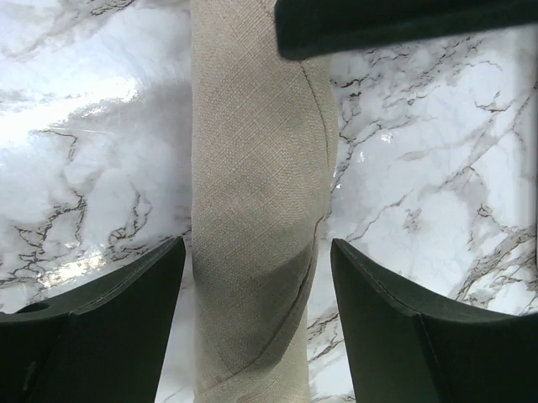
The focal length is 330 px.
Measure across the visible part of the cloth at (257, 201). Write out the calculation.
Physical span ≈ 5.5 cm
Opposite edges: (192, 201), (328, 201)
Span in the image = 328 − 192 = 136 px
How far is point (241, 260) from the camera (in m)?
0.124
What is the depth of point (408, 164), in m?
0.199
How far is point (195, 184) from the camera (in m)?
0.129
